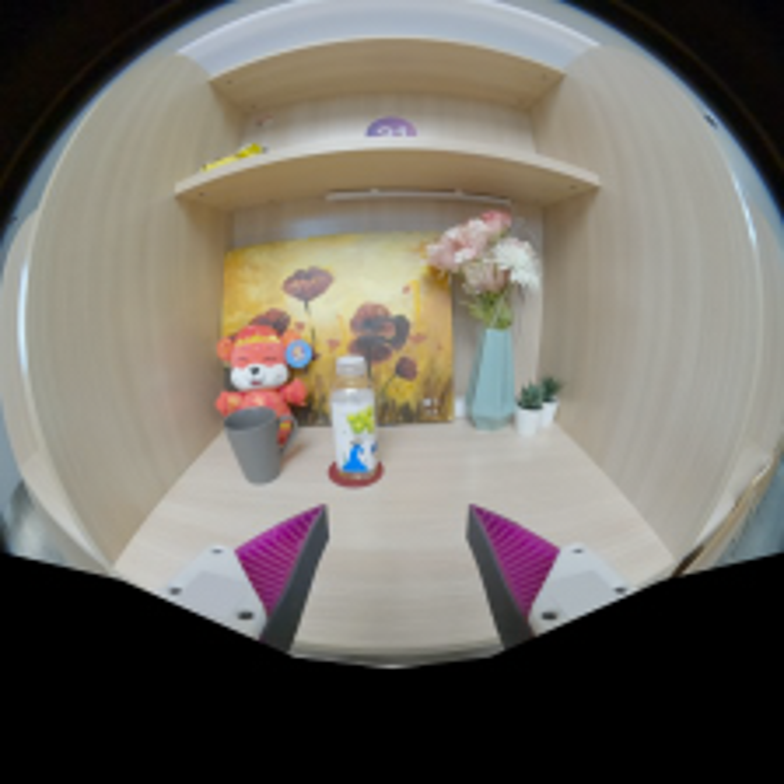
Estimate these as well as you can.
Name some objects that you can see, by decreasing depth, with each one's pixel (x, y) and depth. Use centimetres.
yellow flower painting: [376, 299], 59.4 cm
small potted plant: [551, 386], 59.1 cm
small potted plant: [530, 404], 57.0 cm
teal vase: [491, 383], 56.2 cm
red bear plush toy: [257, 355], 51.3 cm
pink and white flower: [439, 253], 48.8 cm
pink and white flower: [470, 239], 43.9 cm
clear plastic bottle: [351, 400], 40.9 cm
gray mug: [250, 432], 39.3 cm

